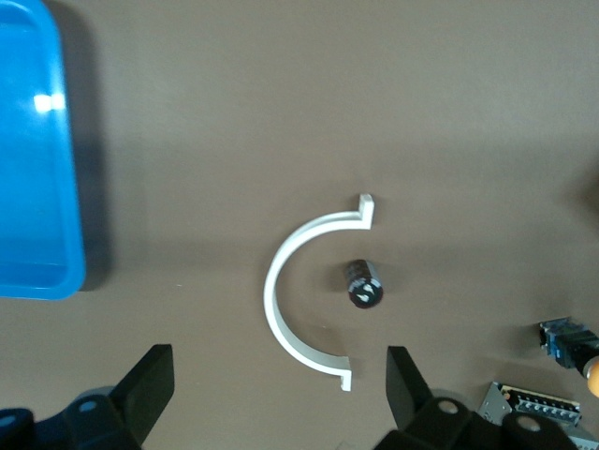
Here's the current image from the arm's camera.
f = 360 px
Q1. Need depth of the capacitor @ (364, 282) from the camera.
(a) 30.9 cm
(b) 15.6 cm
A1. (a) 30.9 cm

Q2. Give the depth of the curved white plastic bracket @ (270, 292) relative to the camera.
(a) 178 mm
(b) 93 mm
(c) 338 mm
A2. (c) 338 mm

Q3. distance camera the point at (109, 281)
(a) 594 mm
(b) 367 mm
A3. (b) 367 mm

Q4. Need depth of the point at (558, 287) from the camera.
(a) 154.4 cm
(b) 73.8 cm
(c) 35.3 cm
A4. (c) 35.3 cm

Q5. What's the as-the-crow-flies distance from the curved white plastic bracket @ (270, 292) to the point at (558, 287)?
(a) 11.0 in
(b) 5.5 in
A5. (a) 11.0 in

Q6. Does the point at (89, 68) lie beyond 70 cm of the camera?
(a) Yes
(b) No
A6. (b) No

